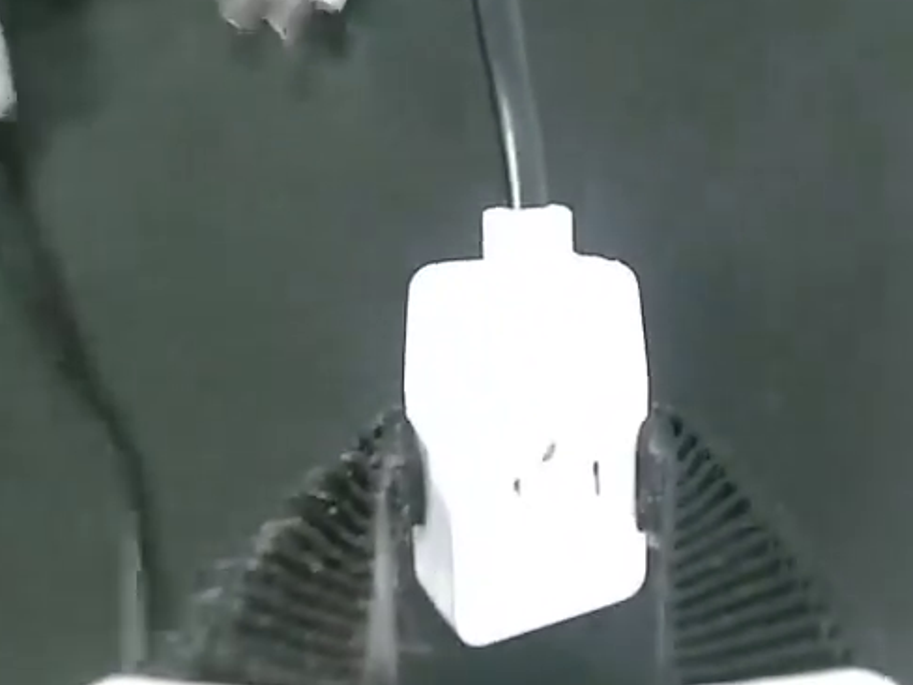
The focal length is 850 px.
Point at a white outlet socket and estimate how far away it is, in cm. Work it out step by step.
Pixel: (526, 360)
Edge pixels: (517, 210), (540, 627)
Span in the image = √((540 − 517)² + (627 − 210)²) = 418 px
Actual span ≈ 6.3 cm
Distance = focal length × actual span ÷ span in the image = 850 × 6.3 ÷ 418 = 12.8 cm
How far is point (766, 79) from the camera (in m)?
0.25
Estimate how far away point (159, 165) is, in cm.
19.4
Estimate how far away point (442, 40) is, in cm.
21.5
